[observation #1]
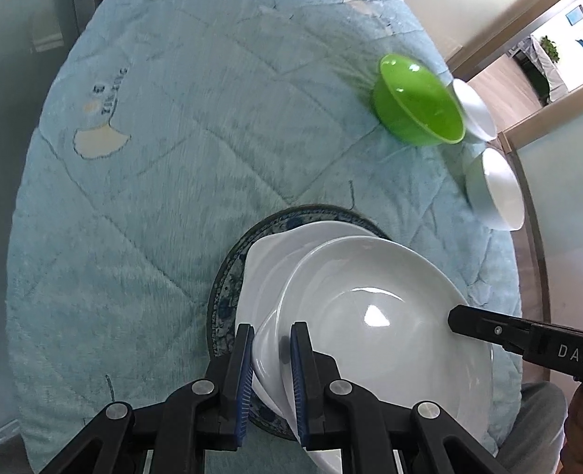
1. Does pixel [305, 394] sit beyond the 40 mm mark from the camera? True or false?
true
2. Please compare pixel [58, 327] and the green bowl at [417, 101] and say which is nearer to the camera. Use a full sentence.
Comparing how far pixel [58, 327] and the green bowl at [417, 101] are from the camera, the nearer is pixel [58, 327].
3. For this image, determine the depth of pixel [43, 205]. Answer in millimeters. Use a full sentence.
Pixel [43, 205] appears at a camera distance of 155 mm.
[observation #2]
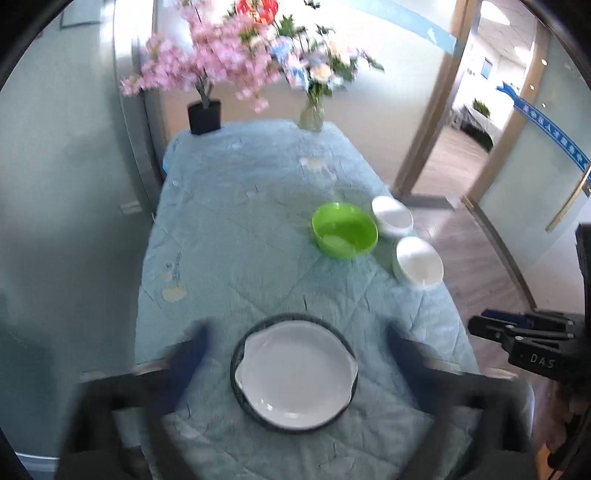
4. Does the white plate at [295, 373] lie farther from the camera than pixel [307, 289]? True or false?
false
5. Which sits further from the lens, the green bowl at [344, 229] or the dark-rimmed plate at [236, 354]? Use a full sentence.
In this photo, of the dark-rimmed plate at [236, 354] and the green bowl at [344, 229], the more distant one is the green bowl.
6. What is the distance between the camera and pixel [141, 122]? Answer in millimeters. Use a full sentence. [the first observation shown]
Seen from the camera, pixel [141, 122] lies at a depth of 200 mm.
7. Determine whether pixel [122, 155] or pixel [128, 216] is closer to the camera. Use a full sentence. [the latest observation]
For pixel [122, 155] versus pixel [128, 216], closer to the camera is pixel [122, 155].
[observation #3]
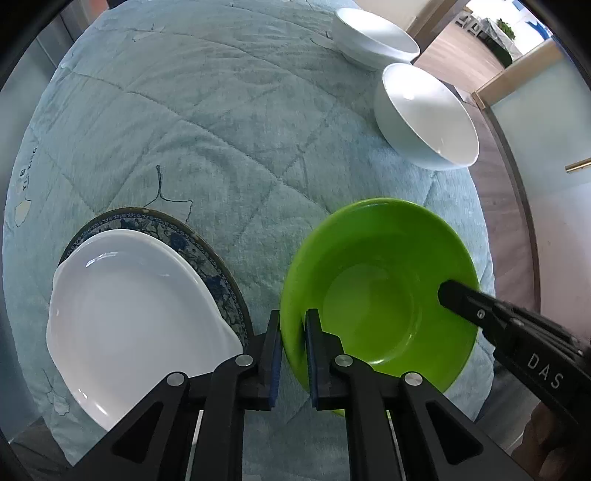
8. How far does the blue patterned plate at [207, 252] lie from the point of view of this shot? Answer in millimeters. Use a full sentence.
The image puts the blue patterned plate at [207, 252] at a depth of 131 mm.
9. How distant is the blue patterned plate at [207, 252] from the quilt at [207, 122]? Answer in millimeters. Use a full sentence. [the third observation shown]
As the crow flies, the quilt at [207, 122] to the blue patterned plate at [207, 252] is 108 mm.
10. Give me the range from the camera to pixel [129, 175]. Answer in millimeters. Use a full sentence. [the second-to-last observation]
The estimated depth of pixel [129, 175] from the camera is 708 mm.
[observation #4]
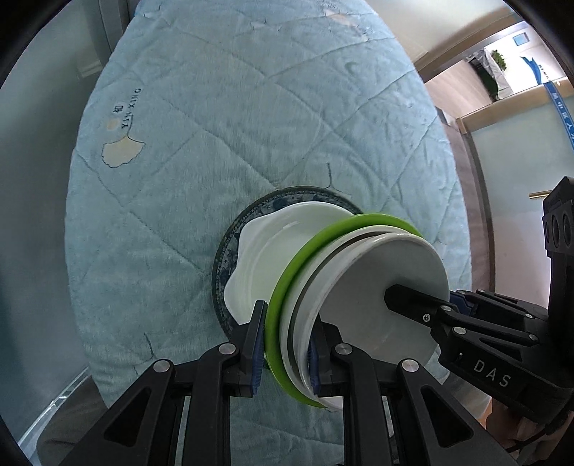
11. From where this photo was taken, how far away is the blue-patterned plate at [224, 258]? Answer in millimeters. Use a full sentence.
Measured from the camera, the blue-patterned plate at [224, 258] is 175 mm away.
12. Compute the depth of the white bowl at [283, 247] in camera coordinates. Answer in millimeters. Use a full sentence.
Seen from the camera, the white bowl at [283, 247] lies at a depth of 183 mm.
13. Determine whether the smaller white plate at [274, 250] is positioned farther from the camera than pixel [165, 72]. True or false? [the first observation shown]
false
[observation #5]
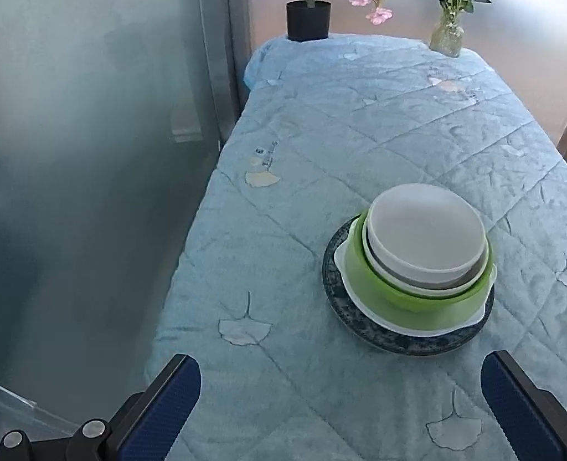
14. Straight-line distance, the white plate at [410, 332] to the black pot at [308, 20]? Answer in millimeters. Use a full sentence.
Measured point to point, the white plate at [410, 332] and the black pot at [308, 20] are 851 mm apart.
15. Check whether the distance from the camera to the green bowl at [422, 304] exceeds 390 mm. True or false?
false
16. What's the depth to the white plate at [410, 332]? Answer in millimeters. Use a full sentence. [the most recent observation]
From where the picture was taken, the white plate at [410, 332] is about 262 mm away.
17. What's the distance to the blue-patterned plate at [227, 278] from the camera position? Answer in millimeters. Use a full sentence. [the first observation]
Looking through the camera, the blue-patterned plate at [227, 278] is about 181 mm away.
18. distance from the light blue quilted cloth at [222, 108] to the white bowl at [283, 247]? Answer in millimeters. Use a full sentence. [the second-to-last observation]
Measured point to point, the light blue quilted cloth at [222, 108] and the white bowl at [283, 247] are 160 mm apart.
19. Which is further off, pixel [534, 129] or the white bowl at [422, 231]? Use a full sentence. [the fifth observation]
Comparing the white bowl at [422, 231] and pixel [534, 129], the more distant object is pixel [534, 129].
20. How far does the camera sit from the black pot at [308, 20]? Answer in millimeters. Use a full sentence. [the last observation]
The camera is separated from the black pot at [308, 20] by 798 mm.
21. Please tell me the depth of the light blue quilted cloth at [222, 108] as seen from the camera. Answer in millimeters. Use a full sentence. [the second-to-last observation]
The light blue quilted cloth at [222, 108] has a depth from the camera of 189 mm.
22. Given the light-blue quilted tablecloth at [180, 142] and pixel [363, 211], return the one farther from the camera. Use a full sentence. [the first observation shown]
Of the light-blue quilted tablecloth at [180, 142] and pixel [363, 211], the more distant from the viewpoint is pixel [363, 211].
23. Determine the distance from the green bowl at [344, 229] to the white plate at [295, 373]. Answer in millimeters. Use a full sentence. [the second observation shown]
Going straight from the green bowl at [344, 229] to the white plate at [295, 373] covers 289 mm.
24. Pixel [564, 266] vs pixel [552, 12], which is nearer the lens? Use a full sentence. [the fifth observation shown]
Of pixel [564, 266] and pixel [552, 12], the lower depth value goes to pixel [564, 266].
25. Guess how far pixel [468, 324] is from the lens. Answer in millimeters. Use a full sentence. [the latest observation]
In camera coordinates, pixel [468, 324] has a depth of 262 mm.
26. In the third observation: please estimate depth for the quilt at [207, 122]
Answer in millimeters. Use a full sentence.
The depth of the quilt at [207, 122] is 150 mm.
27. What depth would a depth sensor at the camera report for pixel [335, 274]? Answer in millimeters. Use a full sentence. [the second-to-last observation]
The distance from the camera to pixel [335, 274] is 85 mm.
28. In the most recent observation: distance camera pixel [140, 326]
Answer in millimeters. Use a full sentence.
The image puts pixel [140, 326] at a depth of 955 mm.
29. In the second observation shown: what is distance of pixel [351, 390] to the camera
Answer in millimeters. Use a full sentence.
The camera depth at pixel [351, 390] is 264 mm.
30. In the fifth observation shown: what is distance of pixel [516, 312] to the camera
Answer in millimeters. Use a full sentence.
In camera coordinates, pixel [516, 312] has a depth of 284 mm.
